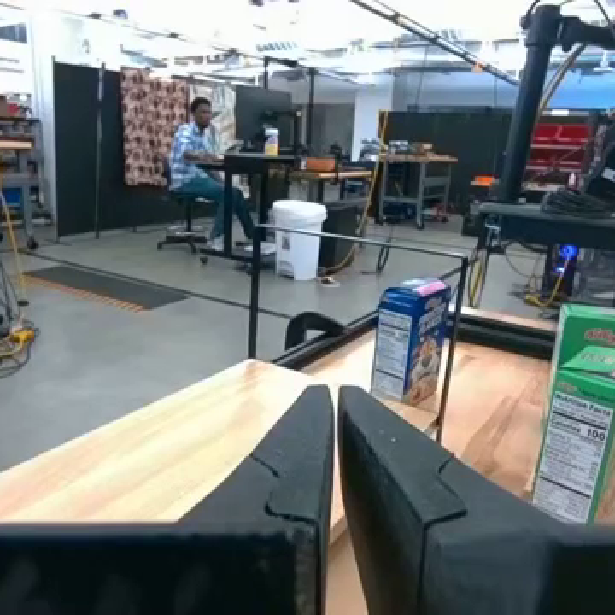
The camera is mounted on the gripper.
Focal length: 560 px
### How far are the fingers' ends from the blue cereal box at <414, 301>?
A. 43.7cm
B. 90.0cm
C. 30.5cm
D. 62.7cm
A

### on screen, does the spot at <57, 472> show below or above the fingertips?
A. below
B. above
A

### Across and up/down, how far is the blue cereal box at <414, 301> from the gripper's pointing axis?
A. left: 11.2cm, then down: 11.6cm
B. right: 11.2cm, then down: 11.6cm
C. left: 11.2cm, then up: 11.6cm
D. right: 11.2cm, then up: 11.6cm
B

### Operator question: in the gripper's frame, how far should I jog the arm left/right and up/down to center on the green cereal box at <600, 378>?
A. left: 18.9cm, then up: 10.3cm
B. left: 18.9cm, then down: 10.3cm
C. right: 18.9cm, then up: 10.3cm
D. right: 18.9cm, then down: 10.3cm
D

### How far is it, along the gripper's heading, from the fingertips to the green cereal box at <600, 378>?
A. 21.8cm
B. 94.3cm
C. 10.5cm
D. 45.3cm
A

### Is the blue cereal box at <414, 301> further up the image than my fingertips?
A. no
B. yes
B

